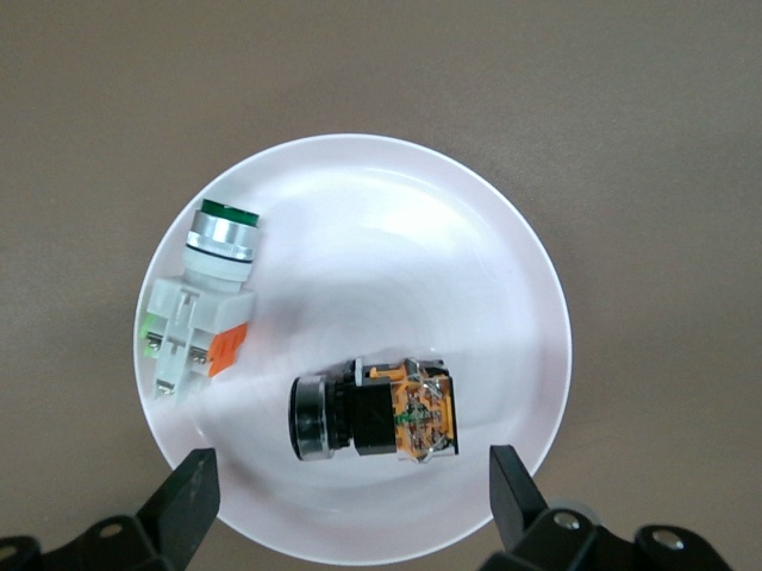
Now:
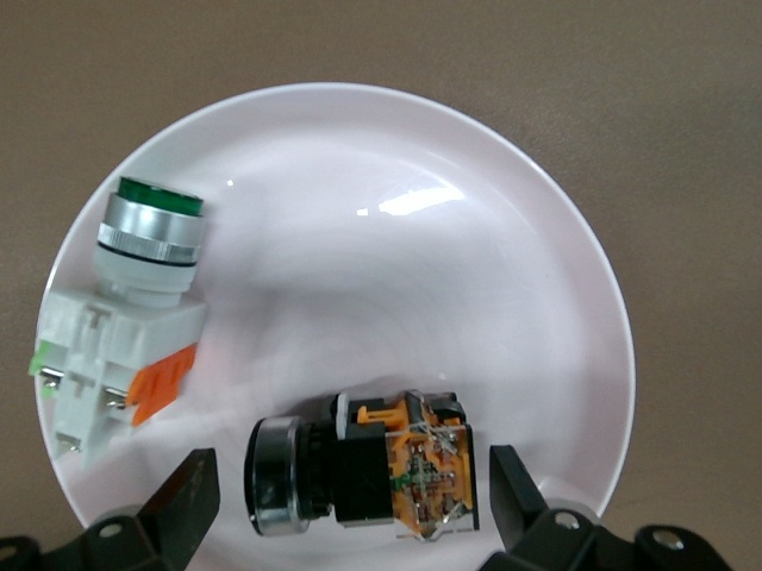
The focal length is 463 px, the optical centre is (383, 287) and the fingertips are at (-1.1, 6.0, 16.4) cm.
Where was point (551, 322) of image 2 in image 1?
[513, 308]
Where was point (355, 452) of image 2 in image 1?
[368, 394]
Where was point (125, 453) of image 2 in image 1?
[193, 408]
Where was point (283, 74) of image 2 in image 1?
[316, 126]
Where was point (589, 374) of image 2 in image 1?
[540, 347]
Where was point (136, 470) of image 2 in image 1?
[200, 420]
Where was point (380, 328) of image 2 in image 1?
[386, 311]
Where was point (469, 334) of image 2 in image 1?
[452, 316]
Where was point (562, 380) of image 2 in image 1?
[521, 352]
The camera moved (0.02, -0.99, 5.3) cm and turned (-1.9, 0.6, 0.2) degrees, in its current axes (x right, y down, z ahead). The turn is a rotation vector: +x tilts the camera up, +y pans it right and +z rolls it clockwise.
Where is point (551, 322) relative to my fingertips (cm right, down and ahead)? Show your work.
In image 1: (513, 308)
Lens distortion: small
With the camera's turn undone = (513, 308) rotated by (1.9, -0.6, -0.2) degrees = (508, 292)
Shift in x = 508 - 551 = -43 px
Pixels from centre = 508 - 383 = 125 px
Depth = (focal length * move right - pixels from centre * move ahead) / shift = (463 * 0.02 - 125 * 5.3) / (-43) = (9.26 - 662.5) / (-43) = -653.24 / (-43) = 15.2 cm
Right of the camera = (x - centre x) * depth / focal length = (551 - 383) * 15.2 / 463 = 5.5 cm
Down from the camera = (y - centre y) * depth / focal length = (322 - 287) * 15.2 / 463 = 1.1 cm
Offset = (right, down, depth) - fingertips = (5.5, 1.1, 15.2) - (-1.1, 6.0, 16.4) = (6.6, -4.9, -1.2) cm
Between the fingers? no
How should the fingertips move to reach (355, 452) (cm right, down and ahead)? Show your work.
In image 1: (368, 394)
Lens distortion: small
With the camera's turn undone = (368, 394) rotated by (1.9, -0.6, -0.2) degrees = (364, 378)
Shift in y = 378 - 452 = -74 px
Pixels from centre = 378 - 287 = 91 px
Depth = (focal length * move down - pixels from centre * move ahead) / shift = (463 * (-0.99) - 91 * 5.3) / (-74) = (-458.37 - 482.3) / (-74) = -940.67 / (-74) = 12.7 cm
Right of the camera = (x - centre x) * depth / focal length = (355 - 383) * 12.7 / 463 = -0.8 cm
Down from the camera = (y - centre y) * depth / focal length = (452 - 287) * 12.7 / 463 = 4.5 cm
Offset = (right, down, depth) - fingertips = (-0.8, 4.5, 12.7) - (-1.1, 6.0, 16.4) = (0.3, -1.5, -3.7) cm
Between the fingers? no
